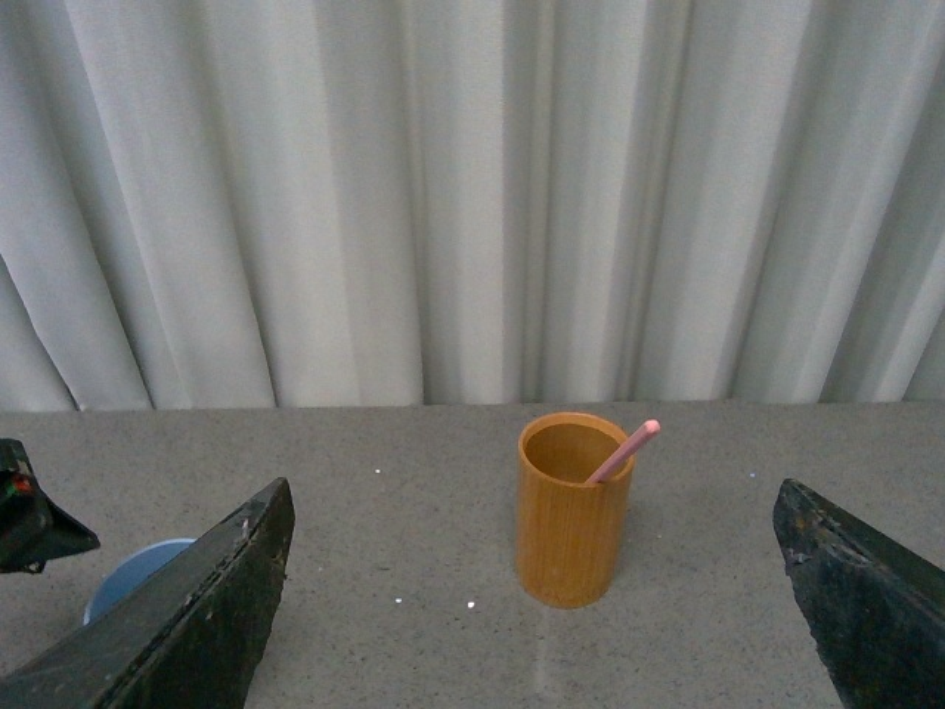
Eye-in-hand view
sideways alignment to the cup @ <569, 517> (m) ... right 0.056
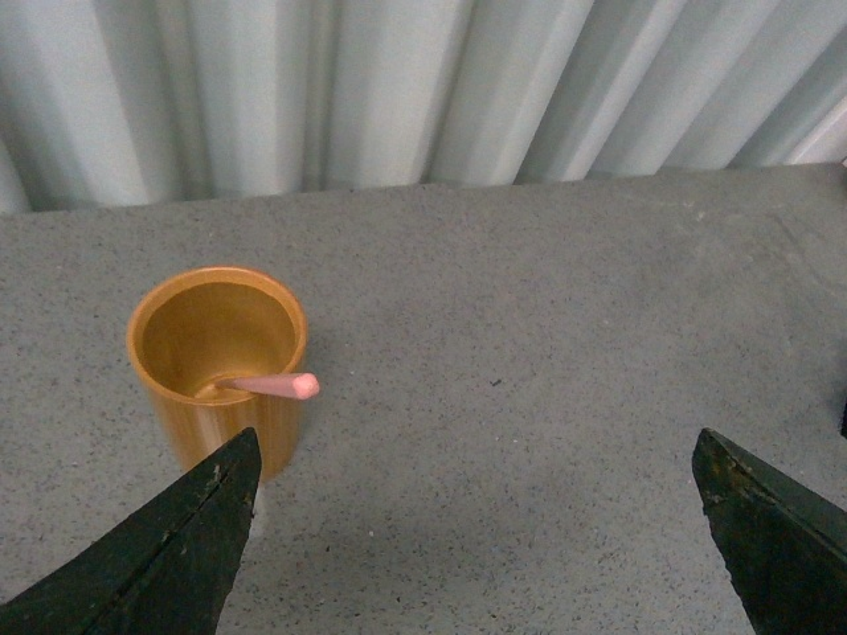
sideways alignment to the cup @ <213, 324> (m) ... left 0.127
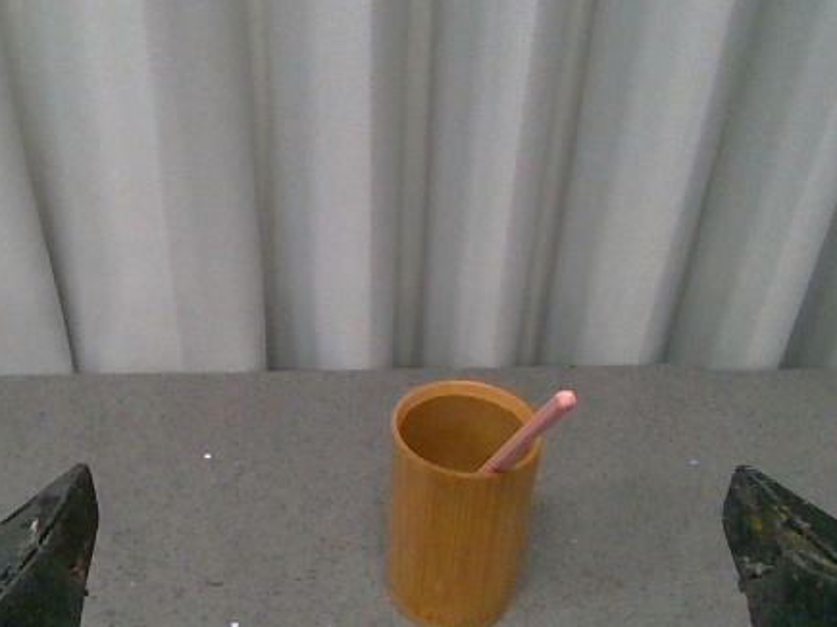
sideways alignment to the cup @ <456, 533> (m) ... right 0.057
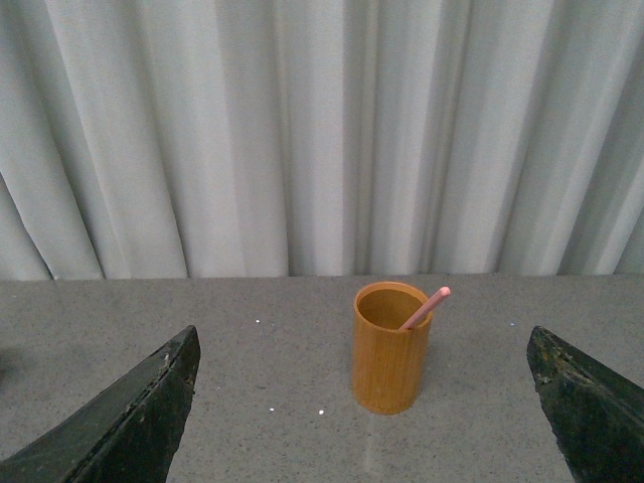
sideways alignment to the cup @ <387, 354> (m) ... right 0.057
